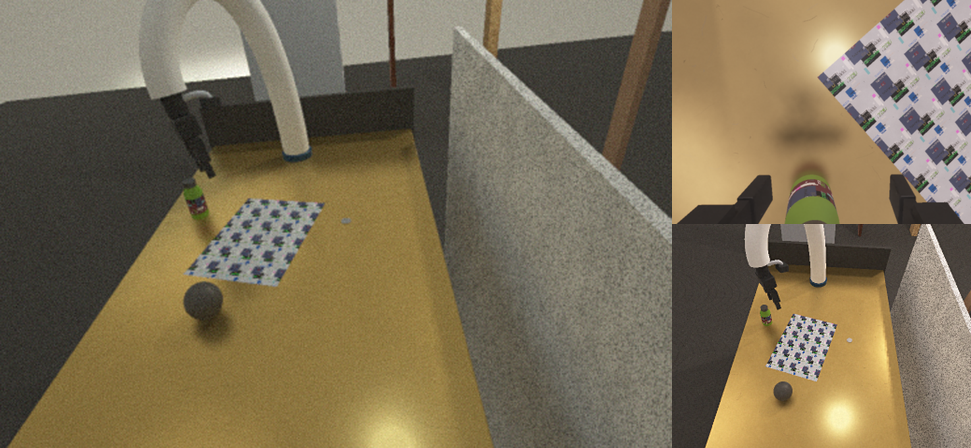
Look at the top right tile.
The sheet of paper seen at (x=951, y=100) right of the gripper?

yes

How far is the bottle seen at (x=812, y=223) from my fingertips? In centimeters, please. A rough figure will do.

4 cm

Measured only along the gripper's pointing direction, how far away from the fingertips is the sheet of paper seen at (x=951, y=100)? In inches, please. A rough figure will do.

5 in

